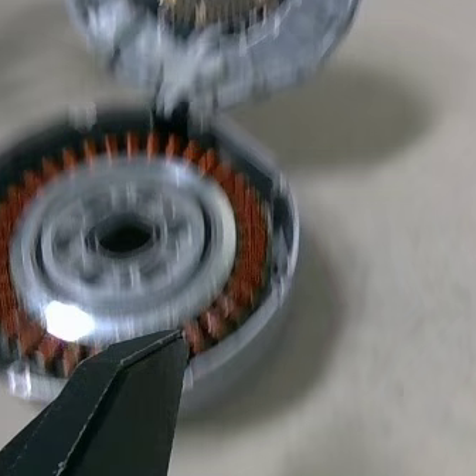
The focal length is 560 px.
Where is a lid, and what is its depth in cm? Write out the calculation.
Position in the image: (210, 27)
Edge pixels: (78, 28), (347, 28)
Span in pixels = 347 - 78 = 269 px
Real span ≈ 8.0 cm
Distance = focal length · real span / span in pixels = 560 · 8.0 / 269 = 16.7 cm
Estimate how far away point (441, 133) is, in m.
0.21
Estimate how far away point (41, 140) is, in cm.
15.4
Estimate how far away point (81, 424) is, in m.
0.07
